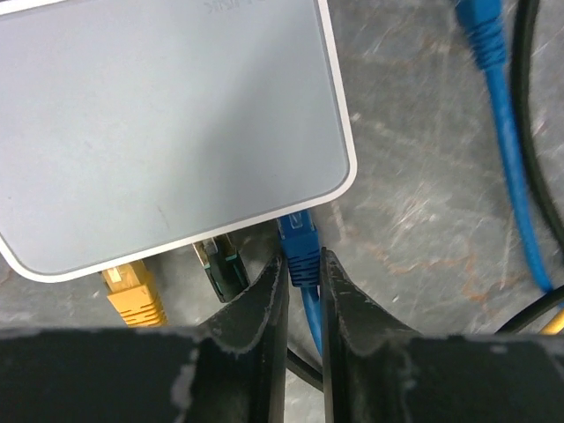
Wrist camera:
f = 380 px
1. Camera distance of point [199, 18]? No need to be exact. Write numbers in words.
One hundred one millimetres.
2. I'm trying to figure out if point [189, 307] or point [153, 220] is closer to the camera. Which?
Point [153, 220].
3. In terms of distance to the camera, which is greater: point [166, 316] or point [204, 195]?
Point [166, 316].
4. Which of point [244, 395] or point [273, 398] is the shorter distance from the camera?
Point [244, 395].
5. How far would I have to move to get from point [166, 316] to point [273, 398] in a straight line? No need to be exact. Write numbers in words.
Ninety-four millimetres.
